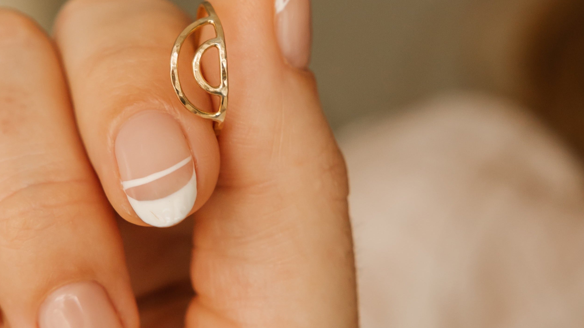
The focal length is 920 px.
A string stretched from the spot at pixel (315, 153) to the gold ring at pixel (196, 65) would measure 2.2 cm.
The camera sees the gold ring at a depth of 12.2 cm.
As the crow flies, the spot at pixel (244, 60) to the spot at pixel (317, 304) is 3.6 cm.
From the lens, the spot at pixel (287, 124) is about 12.6 cm away.
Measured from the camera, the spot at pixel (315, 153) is 12.9 cm away.
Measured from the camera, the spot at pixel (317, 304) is 12.9 cm away.
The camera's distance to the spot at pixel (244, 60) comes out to 12.5 cm.
